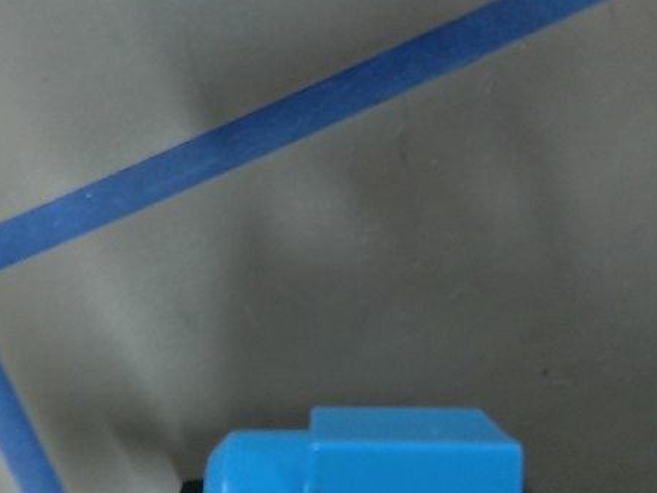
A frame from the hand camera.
How far is the spot at 102,18 from me, looking through this camera? No need to be exact.
6 in
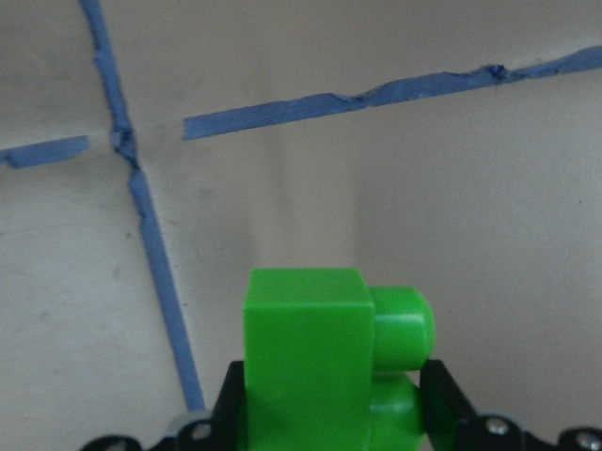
How far is the spot at 271,200 from me, looking through this camera? No need to be exact.
9 in
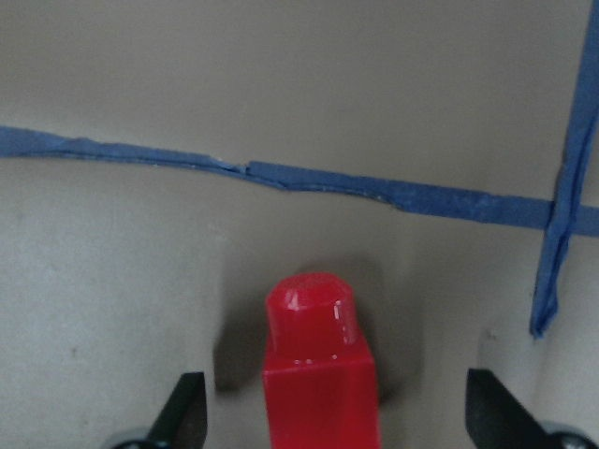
How far is the spot at 163,179 from me, looking through this camera? No need to be exact.
6 in
